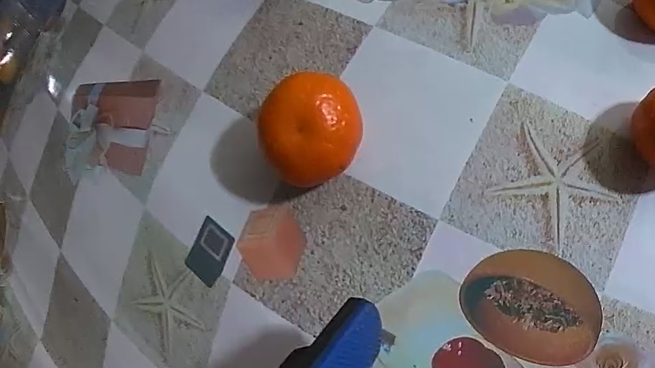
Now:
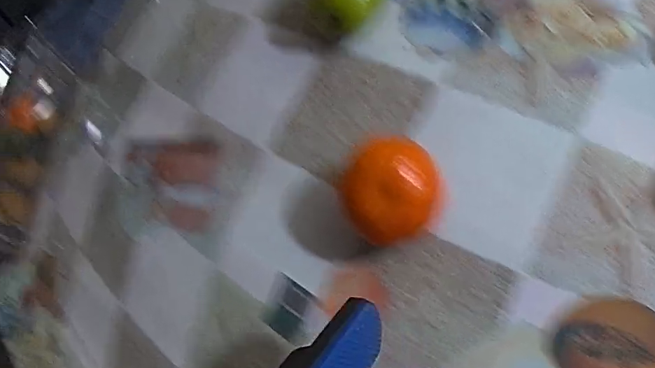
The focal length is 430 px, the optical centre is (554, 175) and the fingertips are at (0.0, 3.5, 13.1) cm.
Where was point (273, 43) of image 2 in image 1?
out of view
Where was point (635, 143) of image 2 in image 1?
[571, 95]
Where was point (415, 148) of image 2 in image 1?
[338, 86]
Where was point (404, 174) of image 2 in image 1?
[324, 111]
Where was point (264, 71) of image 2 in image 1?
[210, 15]
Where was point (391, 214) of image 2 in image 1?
[307, 151]
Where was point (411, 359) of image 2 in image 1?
[322, 307]
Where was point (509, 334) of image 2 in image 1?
[423, 284]
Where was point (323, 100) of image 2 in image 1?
[260, 42]
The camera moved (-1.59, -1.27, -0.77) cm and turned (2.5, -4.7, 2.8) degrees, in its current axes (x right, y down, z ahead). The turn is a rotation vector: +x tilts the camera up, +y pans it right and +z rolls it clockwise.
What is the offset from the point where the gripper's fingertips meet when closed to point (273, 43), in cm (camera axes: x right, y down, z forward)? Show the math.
In image 1: out of view, so can't triangulate
Depth ≈ 18.8 cm
Right of the camera ≈ -15.2 cm
Down from the camera ≈ -7.1 cm
From the fingertips = (right, down, depth) - fingertips = (-15.2, -7.1, 18.8) - (0.0, 3.5, 13.1) = (-15.2, -10.6, 5.7) cm
Would closing now pinch that exact spot? no
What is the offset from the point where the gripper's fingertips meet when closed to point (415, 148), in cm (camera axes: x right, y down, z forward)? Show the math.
In image 1: (338, 86)
Lens distortion: too large to triangulate
Depth ≈ 14.8 cm
Right of the camera ≈ -5.0 cm
Down from the camera ≈ -1.0 cm
From the fingertips = (right, down, depth) - fingertips = (-5.0, -1.0, 14.8) - (0.0, 3.5, 13.1) = (-5.0, -4.5, 1.7) cm
Would closing now pinch that exact spot? no
